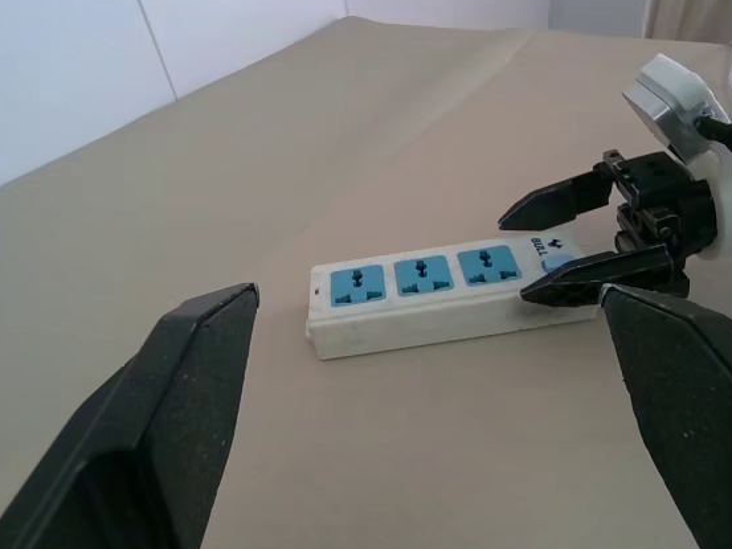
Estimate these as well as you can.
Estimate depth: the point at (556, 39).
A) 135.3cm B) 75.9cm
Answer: B
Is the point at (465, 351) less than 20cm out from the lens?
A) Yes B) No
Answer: B
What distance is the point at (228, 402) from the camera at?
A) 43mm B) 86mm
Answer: B
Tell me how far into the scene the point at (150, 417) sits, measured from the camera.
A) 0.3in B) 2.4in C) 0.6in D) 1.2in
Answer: B
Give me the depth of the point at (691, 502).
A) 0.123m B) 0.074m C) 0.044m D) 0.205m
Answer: B
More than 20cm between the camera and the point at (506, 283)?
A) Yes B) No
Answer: A
